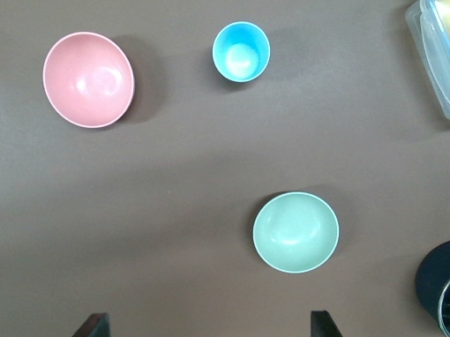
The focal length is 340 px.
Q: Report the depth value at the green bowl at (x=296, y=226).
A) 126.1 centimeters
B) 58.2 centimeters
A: B)
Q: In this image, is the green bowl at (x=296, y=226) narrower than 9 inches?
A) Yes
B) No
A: A)
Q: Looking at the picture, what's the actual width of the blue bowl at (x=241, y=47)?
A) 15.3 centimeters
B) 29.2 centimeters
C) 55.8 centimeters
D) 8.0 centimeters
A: D)
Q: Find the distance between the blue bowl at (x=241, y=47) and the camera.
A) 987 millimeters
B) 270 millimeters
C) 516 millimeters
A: C)
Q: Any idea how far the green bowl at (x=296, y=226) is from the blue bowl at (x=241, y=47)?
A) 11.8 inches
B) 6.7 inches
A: A)
